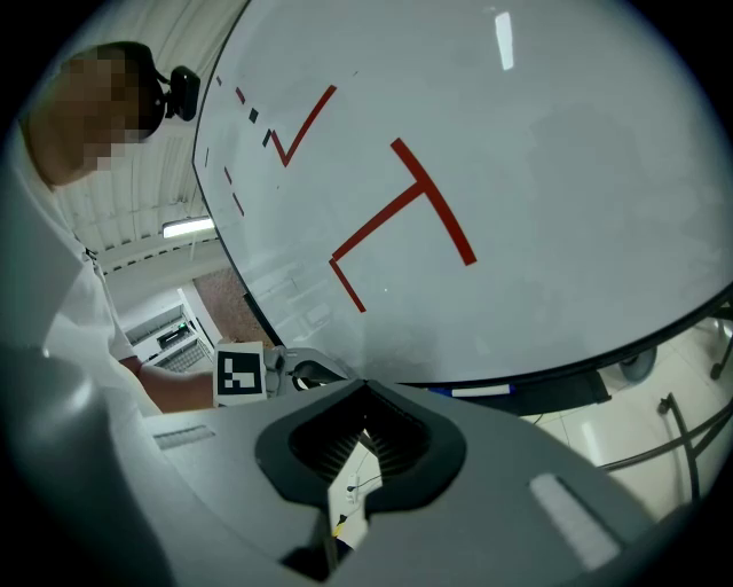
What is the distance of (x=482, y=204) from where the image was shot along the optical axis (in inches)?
4.28

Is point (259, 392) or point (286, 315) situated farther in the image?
point (286, 315)

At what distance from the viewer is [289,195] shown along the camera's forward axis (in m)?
0.21

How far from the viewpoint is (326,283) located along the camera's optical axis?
24.1 cm

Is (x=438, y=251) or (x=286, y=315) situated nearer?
(x=438, y=251)

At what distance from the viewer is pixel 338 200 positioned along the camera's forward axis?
172mm

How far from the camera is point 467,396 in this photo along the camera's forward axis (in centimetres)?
17.2

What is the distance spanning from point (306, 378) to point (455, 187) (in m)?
0.31

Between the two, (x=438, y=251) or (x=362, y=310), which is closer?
(x=438, y=251)

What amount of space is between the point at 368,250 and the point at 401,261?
0.04m

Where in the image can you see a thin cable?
[369,480]

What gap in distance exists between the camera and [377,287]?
197mm

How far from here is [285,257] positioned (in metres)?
0.27

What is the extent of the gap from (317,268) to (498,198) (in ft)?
0.72

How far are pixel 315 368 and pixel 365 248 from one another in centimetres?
19.9

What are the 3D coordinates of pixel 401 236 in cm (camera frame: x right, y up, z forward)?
(3.1, 5.2, 15.6)

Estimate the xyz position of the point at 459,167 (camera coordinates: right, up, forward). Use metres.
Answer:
(0.069, 0.094, 0.105)

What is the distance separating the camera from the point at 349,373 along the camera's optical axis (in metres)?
0.33
